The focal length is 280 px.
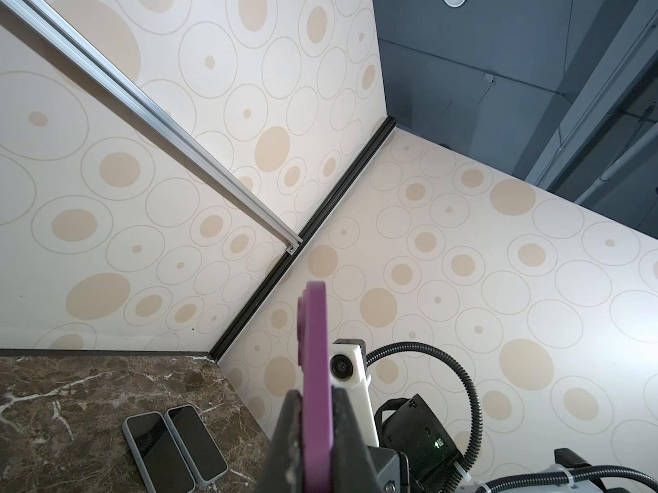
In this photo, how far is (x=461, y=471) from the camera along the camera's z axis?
0.29m

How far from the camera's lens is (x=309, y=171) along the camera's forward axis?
0.78 meters

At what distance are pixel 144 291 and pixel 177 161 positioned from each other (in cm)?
28.3

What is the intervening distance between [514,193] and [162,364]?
99.0cm

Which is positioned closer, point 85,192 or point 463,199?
point 85,192

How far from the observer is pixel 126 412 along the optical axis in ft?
1.56

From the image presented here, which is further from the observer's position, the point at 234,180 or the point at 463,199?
the point at 463,199

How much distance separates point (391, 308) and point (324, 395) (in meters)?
0.74

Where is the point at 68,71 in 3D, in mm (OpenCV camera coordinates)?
(-336, -211, 339)

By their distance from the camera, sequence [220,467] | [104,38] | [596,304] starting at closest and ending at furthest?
[104,38], [220,467], [596,304]

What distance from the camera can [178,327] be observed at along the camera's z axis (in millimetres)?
722

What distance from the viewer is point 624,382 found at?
0.62m

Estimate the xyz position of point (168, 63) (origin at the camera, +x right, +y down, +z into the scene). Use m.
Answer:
(-0.244, -0.260, 0.408)

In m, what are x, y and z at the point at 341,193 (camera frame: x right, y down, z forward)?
(0.038, -0.161, 0.903)

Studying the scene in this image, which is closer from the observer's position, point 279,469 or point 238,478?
point 279,469

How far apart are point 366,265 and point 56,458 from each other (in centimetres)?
71.6

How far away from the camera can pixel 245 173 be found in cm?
62.3

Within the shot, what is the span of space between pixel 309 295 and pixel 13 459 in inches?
19.23

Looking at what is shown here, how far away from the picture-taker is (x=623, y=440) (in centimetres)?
59.3

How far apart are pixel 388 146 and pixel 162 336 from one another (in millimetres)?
846

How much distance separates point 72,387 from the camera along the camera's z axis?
0.44 m

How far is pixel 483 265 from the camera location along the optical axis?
2.477ft

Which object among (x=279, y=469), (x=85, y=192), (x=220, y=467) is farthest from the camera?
(x=220, y=467)
